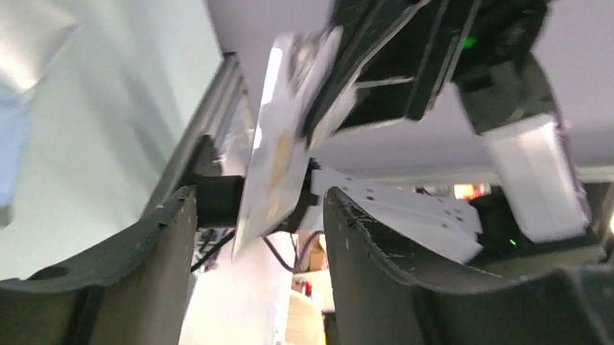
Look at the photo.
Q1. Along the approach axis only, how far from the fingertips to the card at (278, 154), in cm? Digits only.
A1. 1.6

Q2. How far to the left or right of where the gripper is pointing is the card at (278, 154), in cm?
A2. right by 0.7

